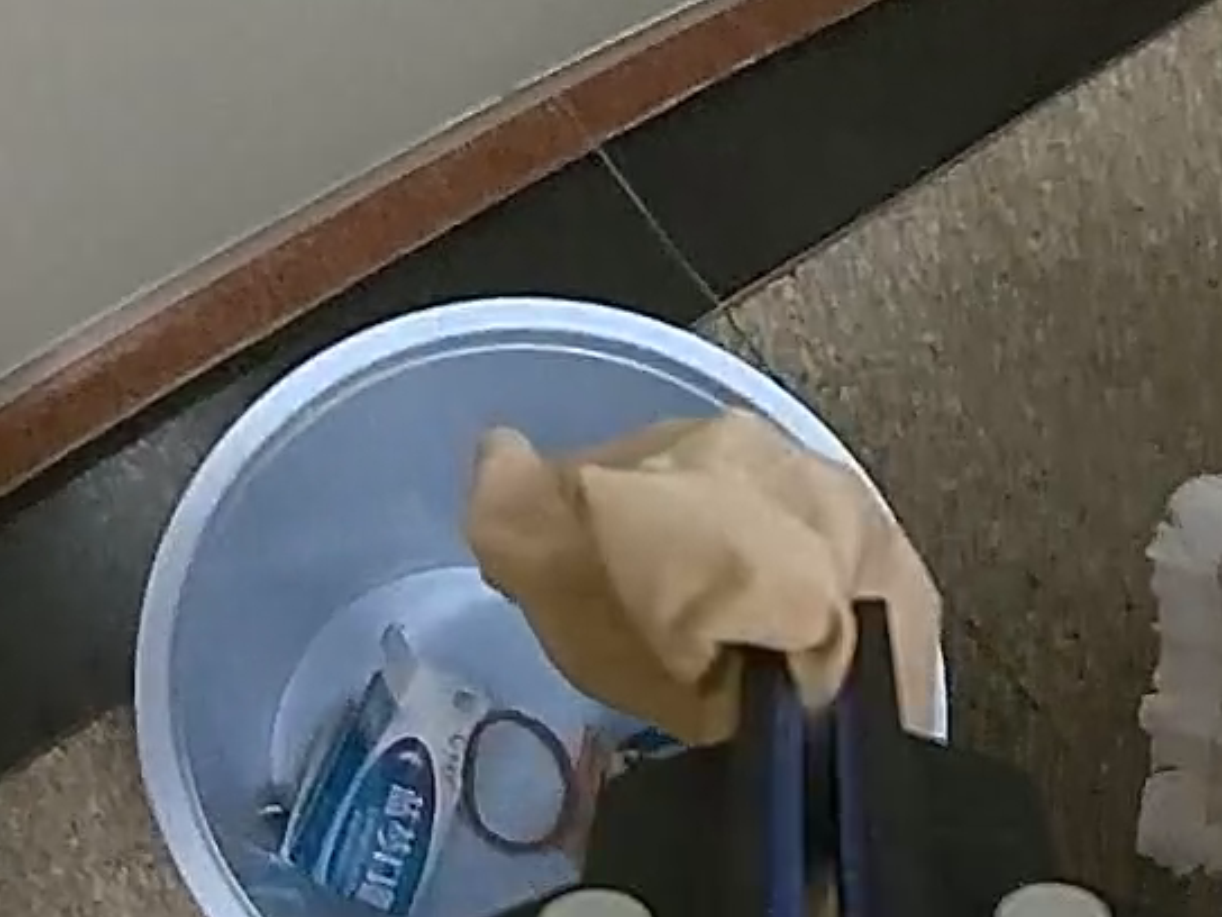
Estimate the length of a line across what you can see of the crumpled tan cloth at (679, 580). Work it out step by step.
True span ≈ 4.0 cm
Edge pixels: (504, 596), (923, 560)
Apparent span = √((923 - 504)² + (596 - 560)²) = 421 px
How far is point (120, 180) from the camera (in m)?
0.49
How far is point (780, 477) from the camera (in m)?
0.13
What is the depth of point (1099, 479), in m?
0.78
